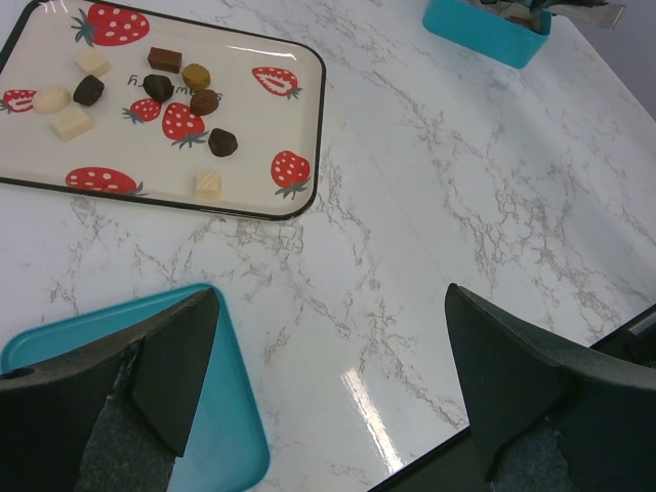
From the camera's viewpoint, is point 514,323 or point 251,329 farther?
point 251,329

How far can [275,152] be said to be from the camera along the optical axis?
1.538 feet

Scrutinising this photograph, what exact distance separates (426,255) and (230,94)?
30.6 cm

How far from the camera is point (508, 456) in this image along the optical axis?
0.10 meters

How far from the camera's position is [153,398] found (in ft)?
0.32

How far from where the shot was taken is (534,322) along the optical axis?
46.0cm

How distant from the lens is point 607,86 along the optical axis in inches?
26.37

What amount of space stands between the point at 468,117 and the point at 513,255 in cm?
21.1

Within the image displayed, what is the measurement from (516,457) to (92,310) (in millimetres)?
378

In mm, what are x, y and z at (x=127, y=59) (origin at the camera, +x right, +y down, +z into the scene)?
(-246, -224, 474)

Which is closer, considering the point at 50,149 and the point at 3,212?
the point at 3,212

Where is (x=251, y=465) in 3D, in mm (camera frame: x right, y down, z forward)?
(-70, 187, 341)

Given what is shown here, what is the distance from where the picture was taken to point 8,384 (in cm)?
6.4

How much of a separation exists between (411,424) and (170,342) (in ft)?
1.10

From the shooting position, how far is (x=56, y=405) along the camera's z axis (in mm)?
64

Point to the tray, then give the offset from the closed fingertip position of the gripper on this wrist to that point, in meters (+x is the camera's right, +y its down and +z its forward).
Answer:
(251, 128), offset (-0.095, -0.159, 0.325)

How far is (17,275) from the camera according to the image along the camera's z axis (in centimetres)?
36.1

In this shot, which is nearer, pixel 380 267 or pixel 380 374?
pixel 380 374
